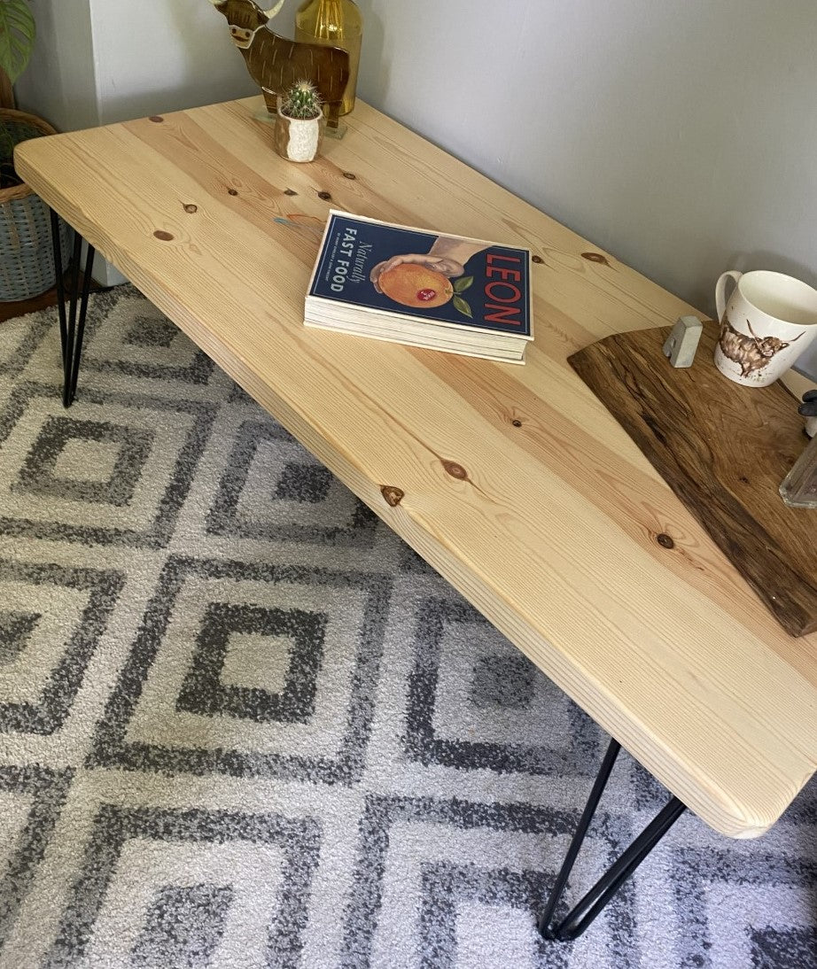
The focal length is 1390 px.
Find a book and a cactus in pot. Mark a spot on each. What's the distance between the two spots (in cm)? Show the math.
Book: at (421, 288), depth ≈ 153.6 cm
Cactus in pot: at (299, 123), depth ≈ 171.5 cm
Gap in the image plane ≈ 27.2 cm
Depth gap = 171.5 - 153.6 = 17.9 cm
Distance = √(gap in the image plane² + depth gap²) = √(27.2² + 17.9²) = 32.6 cm
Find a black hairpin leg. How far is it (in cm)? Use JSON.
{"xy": [617, 868], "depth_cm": 134.2}
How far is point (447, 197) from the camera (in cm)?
175.0
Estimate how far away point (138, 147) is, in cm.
171.8
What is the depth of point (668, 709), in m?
1.224
